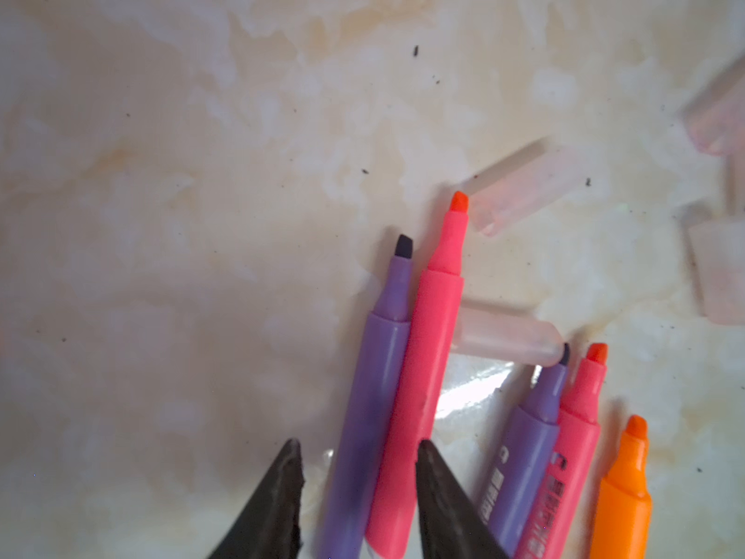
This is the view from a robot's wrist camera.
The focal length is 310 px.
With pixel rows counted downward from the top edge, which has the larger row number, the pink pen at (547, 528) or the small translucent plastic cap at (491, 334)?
the pink pen
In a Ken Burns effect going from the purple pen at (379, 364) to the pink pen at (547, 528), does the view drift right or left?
right
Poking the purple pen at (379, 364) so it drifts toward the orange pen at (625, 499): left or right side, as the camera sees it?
left
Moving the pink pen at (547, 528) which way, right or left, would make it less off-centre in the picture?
left
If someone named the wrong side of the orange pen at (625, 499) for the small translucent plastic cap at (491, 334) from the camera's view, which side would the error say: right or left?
right
